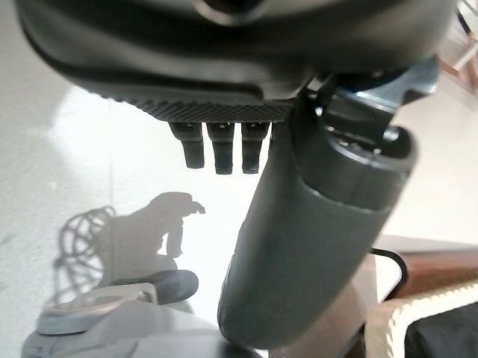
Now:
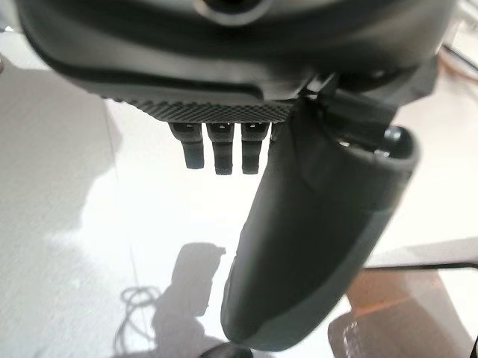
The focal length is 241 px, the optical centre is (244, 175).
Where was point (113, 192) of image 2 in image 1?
[102, 108]
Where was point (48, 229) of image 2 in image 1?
[31, 128]
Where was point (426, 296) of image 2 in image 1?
[357, 274]
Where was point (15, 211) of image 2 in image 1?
[0, 101]
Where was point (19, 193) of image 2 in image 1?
[6, 84]
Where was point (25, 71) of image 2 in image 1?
out of view
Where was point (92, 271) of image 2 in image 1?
[70, 179]
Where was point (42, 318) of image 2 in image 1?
[17, 208]
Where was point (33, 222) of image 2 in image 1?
[17, 117]
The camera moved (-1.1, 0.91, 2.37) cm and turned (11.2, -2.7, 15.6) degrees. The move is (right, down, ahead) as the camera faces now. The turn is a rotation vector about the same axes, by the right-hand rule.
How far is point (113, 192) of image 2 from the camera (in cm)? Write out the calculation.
Match in image 1: (102, 108)
Lens distortion: small
With the camera's turn undone = (102, 108) rotated by (-11.2, 2.7, -15.6) degrees = (113, 194)
Disparity in y = 194 − 192 = 2 px, too small to triangulate
Depth by eye ≈ 62.8 cm
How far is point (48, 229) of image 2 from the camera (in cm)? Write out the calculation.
Match in image 1: (31, 128)
Lens distortion: small
With the camera's turn undone = (31, 128) rotated by (-11.2, 2.7, -15.6) degrees = (51, 231)
Disparity in x = 51 − 48 = 3 px, too small to triangulate
Depth by eye ≈ 55.4 cm
